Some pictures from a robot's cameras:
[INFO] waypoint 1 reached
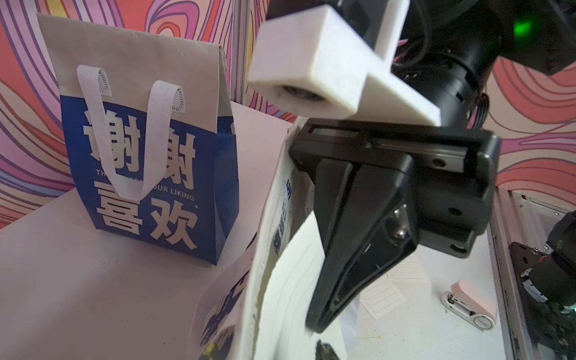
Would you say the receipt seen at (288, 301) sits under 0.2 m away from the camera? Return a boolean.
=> True
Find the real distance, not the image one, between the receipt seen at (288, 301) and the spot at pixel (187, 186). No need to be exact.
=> 0.24 m.
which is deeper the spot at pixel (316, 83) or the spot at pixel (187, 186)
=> The spot at pixel (187, 186).
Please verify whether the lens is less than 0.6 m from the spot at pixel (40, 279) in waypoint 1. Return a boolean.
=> True
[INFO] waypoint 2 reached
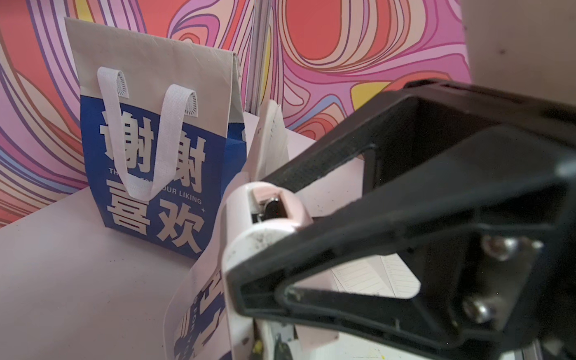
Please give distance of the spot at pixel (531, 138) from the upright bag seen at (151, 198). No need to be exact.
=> 0.34 m.
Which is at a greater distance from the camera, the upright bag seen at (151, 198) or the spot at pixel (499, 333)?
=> The upright bag seen at (151, 198).
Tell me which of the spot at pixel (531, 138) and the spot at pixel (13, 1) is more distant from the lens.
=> The spot at pixel (13, 1).
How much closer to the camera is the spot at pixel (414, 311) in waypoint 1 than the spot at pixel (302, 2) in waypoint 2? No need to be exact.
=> 0.33 m.
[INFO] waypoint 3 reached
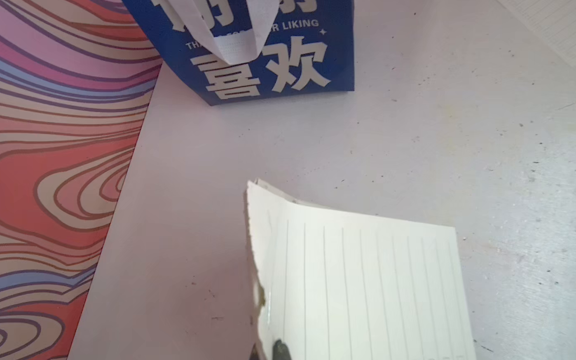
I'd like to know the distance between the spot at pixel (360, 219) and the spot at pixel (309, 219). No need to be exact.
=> 0.03 m.
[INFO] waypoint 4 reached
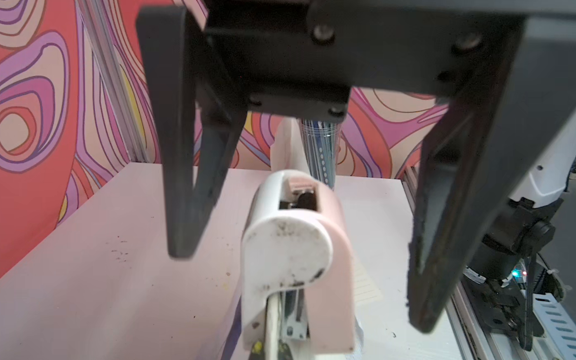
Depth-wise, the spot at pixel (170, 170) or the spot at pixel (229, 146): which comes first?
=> The spot at pixel (170, 170).
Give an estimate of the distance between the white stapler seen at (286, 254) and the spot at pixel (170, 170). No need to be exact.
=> 0.05 m.
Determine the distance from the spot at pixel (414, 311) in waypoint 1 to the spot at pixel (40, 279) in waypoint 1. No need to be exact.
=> 0.51 m.
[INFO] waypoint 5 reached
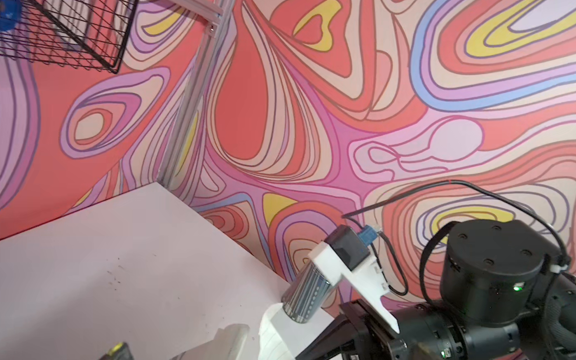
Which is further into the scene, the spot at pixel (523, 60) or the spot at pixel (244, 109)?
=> The spot at pixel (244, 109).
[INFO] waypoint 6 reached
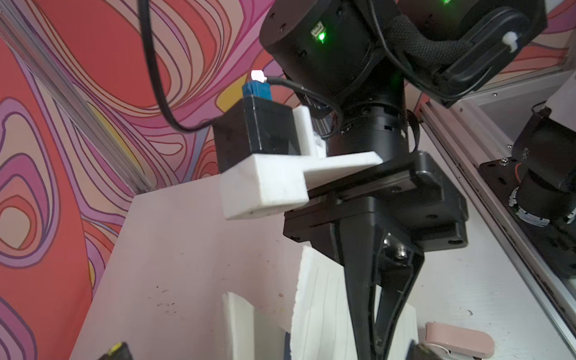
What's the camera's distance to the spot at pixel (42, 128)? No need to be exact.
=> 0.51 m.
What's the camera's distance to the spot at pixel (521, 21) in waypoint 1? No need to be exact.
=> 0.18 m.
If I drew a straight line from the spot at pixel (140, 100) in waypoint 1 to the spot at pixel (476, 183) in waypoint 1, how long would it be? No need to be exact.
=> 0.31 m.
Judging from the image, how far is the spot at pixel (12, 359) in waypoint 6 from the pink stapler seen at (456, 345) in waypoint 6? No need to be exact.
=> 0.61 m.
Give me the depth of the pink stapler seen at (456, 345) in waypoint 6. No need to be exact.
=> 0.31 m.
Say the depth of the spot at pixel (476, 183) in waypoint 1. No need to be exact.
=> 0.14 m.
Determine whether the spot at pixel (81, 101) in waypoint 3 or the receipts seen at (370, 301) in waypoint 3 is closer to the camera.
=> The receipts seen at (370, 301) in waypoint 3.
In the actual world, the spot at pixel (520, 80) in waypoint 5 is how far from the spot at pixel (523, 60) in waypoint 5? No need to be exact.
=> 0.03 m.
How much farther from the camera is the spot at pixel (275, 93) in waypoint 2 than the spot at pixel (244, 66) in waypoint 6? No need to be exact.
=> 0.30 m.
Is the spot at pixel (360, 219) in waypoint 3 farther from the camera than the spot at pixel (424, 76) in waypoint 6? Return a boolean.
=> False
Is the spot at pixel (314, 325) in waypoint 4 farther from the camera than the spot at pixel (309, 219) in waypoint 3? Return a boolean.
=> False
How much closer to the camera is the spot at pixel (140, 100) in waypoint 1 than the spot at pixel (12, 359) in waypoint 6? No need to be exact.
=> 0.07 m.
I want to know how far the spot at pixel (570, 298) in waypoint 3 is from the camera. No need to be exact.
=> 0.27 m.
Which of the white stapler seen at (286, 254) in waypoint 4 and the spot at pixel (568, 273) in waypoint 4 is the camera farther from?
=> The spot at pixel (568, 273) in waypoint 4.
